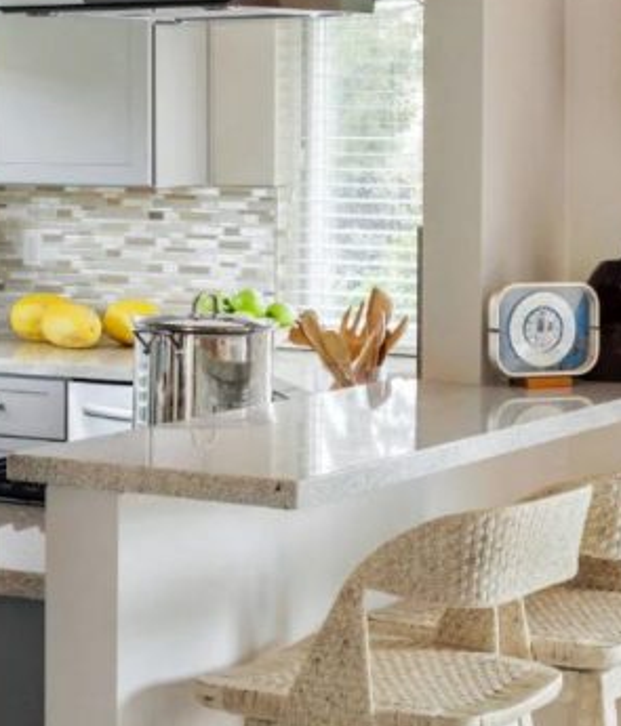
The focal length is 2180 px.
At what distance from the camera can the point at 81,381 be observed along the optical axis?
5.85m

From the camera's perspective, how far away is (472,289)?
3.91m

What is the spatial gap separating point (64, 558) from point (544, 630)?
846 millimetres

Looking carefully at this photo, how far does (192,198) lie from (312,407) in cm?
293

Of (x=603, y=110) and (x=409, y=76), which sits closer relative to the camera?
(x=603, y=110)

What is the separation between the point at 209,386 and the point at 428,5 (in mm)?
842

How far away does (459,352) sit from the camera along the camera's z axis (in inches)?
155

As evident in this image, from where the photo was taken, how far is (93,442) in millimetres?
3017

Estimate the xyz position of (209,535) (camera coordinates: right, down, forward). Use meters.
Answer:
(-0.14, 0.25, 3.13)

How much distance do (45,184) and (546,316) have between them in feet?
8.81

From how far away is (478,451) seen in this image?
3209mm

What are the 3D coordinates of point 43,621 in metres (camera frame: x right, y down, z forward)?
(-0.38, 0.37, 3.07)

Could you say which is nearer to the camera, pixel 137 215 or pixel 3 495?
pixel 3 495

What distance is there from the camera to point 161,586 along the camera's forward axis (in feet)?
9.88

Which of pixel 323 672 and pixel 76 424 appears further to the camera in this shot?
pixel 76 424

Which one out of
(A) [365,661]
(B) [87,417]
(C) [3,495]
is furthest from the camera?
(B) [87,417]

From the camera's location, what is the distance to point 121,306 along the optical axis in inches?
245

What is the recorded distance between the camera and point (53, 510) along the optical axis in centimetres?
291

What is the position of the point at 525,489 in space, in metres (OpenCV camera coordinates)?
(0.40, 0.24, 4.07)

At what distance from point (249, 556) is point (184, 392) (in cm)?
39

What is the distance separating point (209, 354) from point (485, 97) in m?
0.73

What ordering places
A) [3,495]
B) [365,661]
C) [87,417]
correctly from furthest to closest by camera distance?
[87,417], [3,495], [365,661]

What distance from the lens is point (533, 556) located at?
9.87 ft
